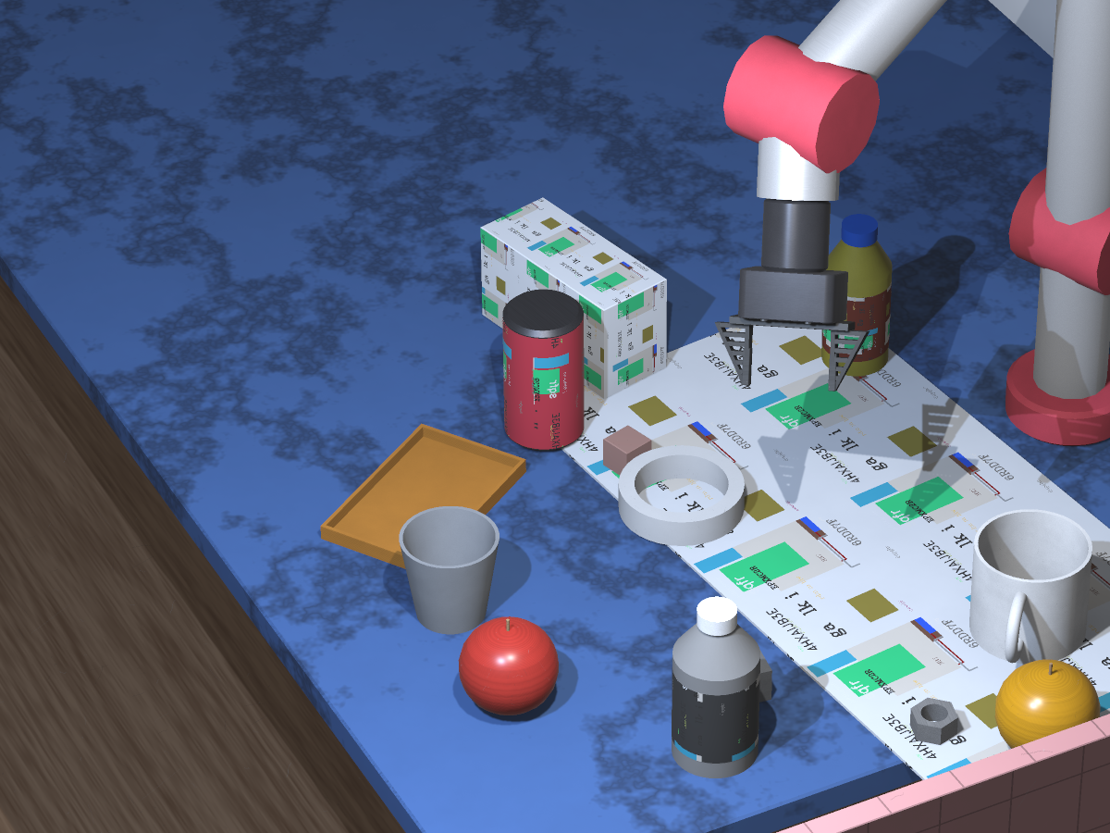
**Judging from the image, how far is point (364, 72) from the block near (623, 448)? A rough figure will do.**
Just about 0.7 m.

**Tell me the distance from the viewpoint to the can near (543, 369). A rough figure will do.**
3.8 m from the camera.

**Determine whether the bottle near (863, 293) is positioned at a distance of less than 2.1 m from the camera. Write 1 for yes and 0 for no.**
0

**If I drew a straight line from point (727, 660) to the bottle near (863, 293), how long would it be? A rough figure will do.**
Around 0.5 m, point to point.

**In terms of distance to the camera, which is greater: point (721, 68) or point (736, 68)?**
Point (721, 68) is further away.

**How much distance separates the camera from the block near (623, 448)? A rough figure will do.**
I'd estimate 3.8 m.

**When you look at this picture and think about how far things are from the camera, which would you say is nearer, point (727, 660) or point (976, 77)?**
Going with point (727, 660).

**From this vantage point, how far off is point (31, 497)? A rough figure will do.**
Somewhere near 4.9 m.

